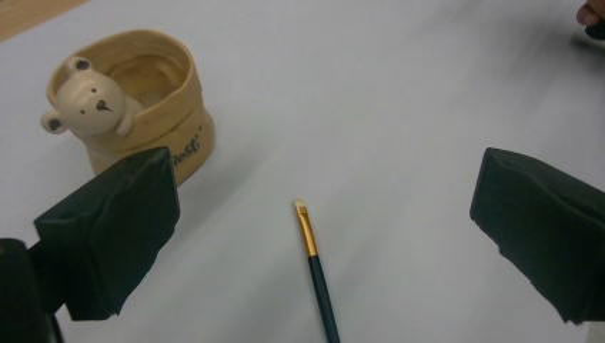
What's the z-distance of the surface at (395, 133) from the camera?
261 millimeters
What's the z-distance of the surface at (377, 20) from the camera?
335 millimeters
What's the z-distance of the surface at (156, 139) from the camera?
173 millimeters
What's the z-distance of the surface at (90, 147) from the camera?
168 millimeters
